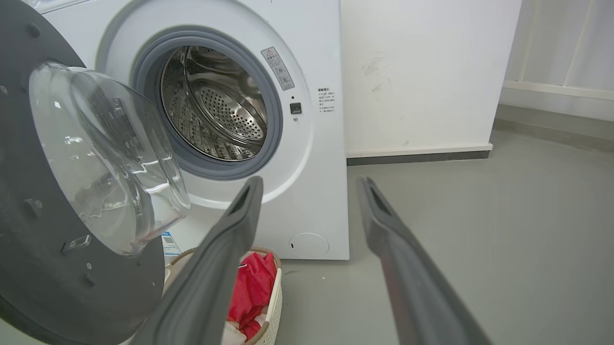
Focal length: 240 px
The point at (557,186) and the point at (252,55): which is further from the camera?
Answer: The point at (557,186) is the farther one.
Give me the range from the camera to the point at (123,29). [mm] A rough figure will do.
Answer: Depth: 447 millimeters.
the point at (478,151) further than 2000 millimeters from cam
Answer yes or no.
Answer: no
